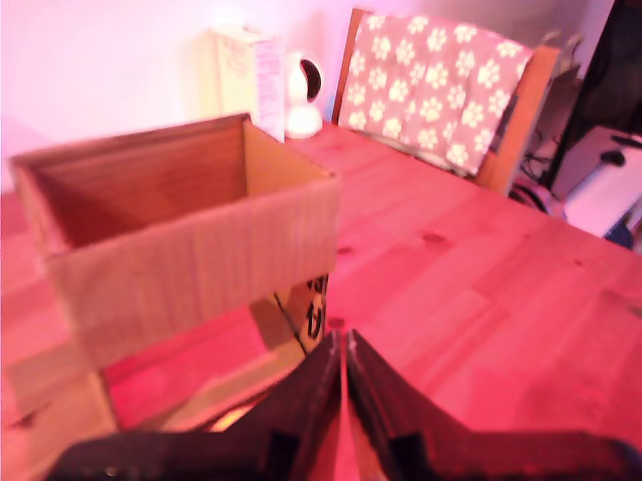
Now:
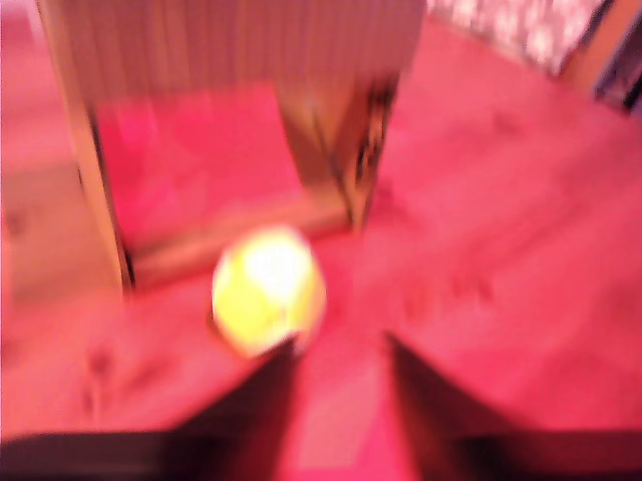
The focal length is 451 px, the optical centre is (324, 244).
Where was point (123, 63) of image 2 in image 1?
[121, 331]
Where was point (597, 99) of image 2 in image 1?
[514, 198]
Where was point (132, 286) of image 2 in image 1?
hidden
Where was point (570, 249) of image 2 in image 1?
[496, 357]
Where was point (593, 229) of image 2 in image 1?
[515, 334]
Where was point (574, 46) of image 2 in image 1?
[486, 153]
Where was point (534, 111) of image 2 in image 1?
[459, 220]
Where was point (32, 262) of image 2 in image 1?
[49, 455]
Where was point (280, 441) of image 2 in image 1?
on the gripper
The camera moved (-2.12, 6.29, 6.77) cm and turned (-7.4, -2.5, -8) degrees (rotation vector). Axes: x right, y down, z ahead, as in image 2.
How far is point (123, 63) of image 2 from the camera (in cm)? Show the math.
Match in image 1: (121, 331)
Lens distortion: small
With the camera's turn undone = (121, 331) rotated by (7.4, 2.5, 8) degrees = (141, 244)
Parallax in y = 244 - 63 = 181 px
Pixels from centre = 244 - 244 = 0 px
Depth = (focal length * move down - pixels from centre * move ahead) / parallax = (451 * 6.29 - 0 * 6.77) / 181 = (2836.79 - 0) / 181 = 2836.79 / 181 = 15.7 cm
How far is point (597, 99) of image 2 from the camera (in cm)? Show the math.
Match in image 1: (514, 198)
Lens distortion: small
With the camera's turn undone = (514, 198) rotated by (7.4, 2.5, 8) degrees = (550, 166)
Parallax in y = 166 - 99 = 67 px
Pixels from centre = 166 - 244 = -78 px
Depth = (focal length * move down - pixels from centre * move ahead) / parallax = (451 * 6.29 - (-78) * 6.77) / 67 = (2836.79 - (-528.06)) / 67 = 3364.85 / 67 = 50.2 cm
